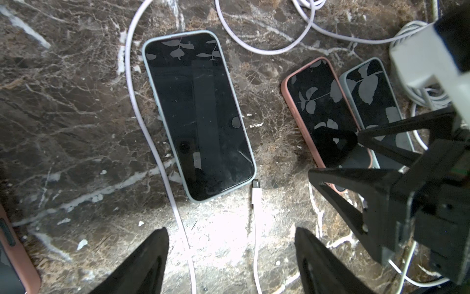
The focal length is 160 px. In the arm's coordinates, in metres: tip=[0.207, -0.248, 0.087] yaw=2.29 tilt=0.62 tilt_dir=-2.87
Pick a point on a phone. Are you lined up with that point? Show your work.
Phone: at (194, 95)
Going straight down, the gripper lands at: (209, 201)
Offset right in the picture ≈ -0.016 m
Offset up in the picture ≈ 0.098 m
Picture right, in the arm's axes = (cos(yaw), sin(yaw)) = (cos(2.29), sin(2.29)) = (-0.659, 0.752)
Picture up, in the arm's axes = (-sin(yaw), cos(yaw)) = (-0.752, -0.659)
Move = offset right · picture right + offset up · picture up = -0.016 · (-0.659, 0.752) + 0.098 · (-0.752, -0.659) = (-0.063, -0.077) m
Target = tip + move = (0.207, -0.248) + (-0.063, -0.077) = (0.144, -0.325) m
Distance to move = √((-0.063)² + (-0.077)²) = 0.099 m
Lined up (within 0.02 m)? 0.099 ≥ 0.02, so no
